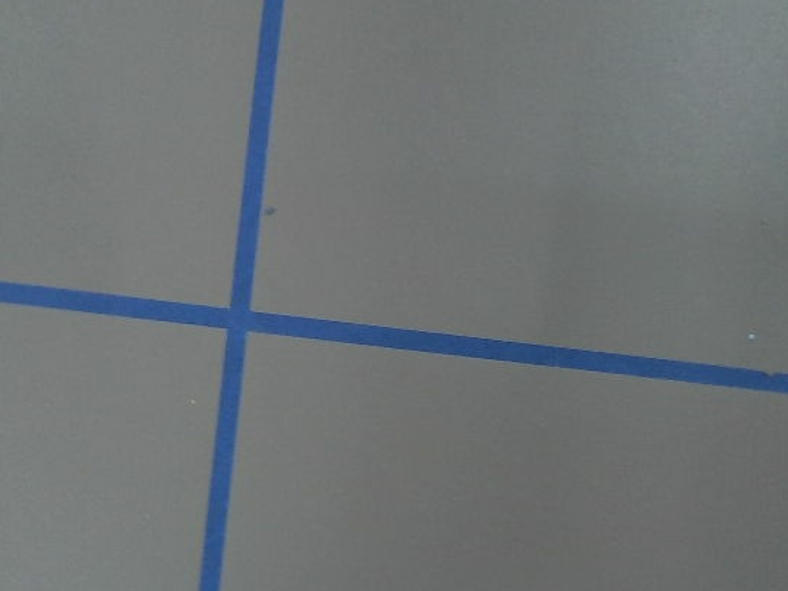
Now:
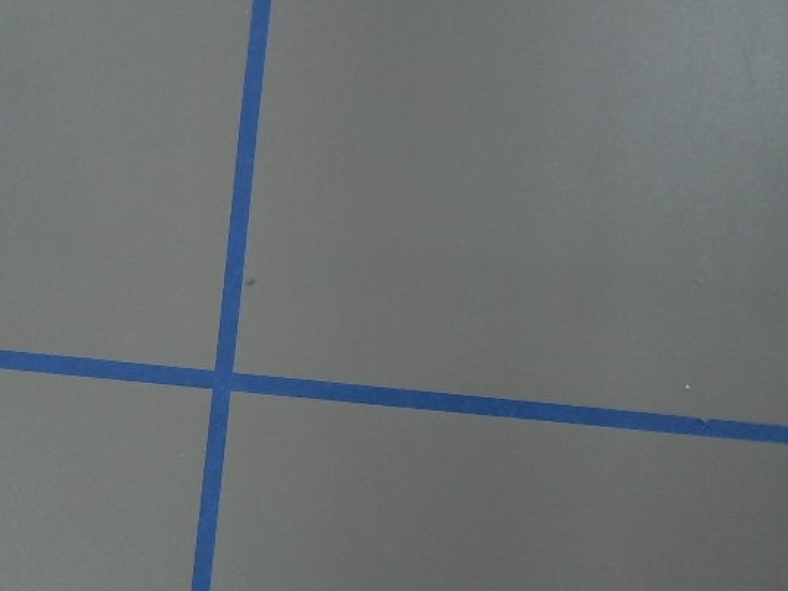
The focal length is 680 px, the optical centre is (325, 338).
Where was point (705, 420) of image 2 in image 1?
[771, 373]
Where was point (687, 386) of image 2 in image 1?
[752, 335]
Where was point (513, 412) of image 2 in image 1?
[560, 361]
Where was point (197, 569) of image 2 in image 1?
[207, 528]
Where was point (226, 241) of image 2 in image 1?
[244, 165]
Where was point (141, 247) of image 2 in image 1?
[149, 169]
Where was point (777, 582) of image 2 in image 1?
out of view
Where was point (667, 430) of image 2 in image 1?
[729, 384]
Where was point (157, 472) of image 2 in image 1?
[164, 420]
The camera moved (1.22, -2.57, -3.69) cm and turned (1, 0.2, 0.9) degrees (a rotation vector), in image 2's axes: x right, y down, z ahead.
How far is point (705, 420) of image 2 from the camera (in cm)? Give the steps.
In image 1: (771, 373)
Lens distortion: small
Corrected for the turn = (771, 373) rotated by (-1, -0.2, -0.9) degrees = (769, 378)
Disparity in x = 769 - 705 = 64 px
Pixels from centre = 769 - 325 = 444 px
Depth = (focal length × move right - pixels from centre × move ahead) / disparity = (680 × 1.22 - 444 × (-3.69)) / 64 = (829.6 - (-1638.36)) / 64 = 2467.96 / 64 = 38.6 cm
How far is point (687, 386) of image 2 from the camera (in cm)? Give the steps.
In image 1: (752, 335)
Lens distortion: small
Corrected for the turn = (752, 335) rotated by (-1, -0.2, -0.9) degrees = (749, 340)
Disparity in x = 749 - 687 = 62 px
Pixels from centre = 749 - 325 = 424 px
Depth = (focal length × move right - pixels from centre × move ahead) / disparity = (680 × 1.22 - 424 × (-3.69)) / 62 = (829.6 - (-1564.56)) / 62 = 2394.16 / 62 = 38.6 cm
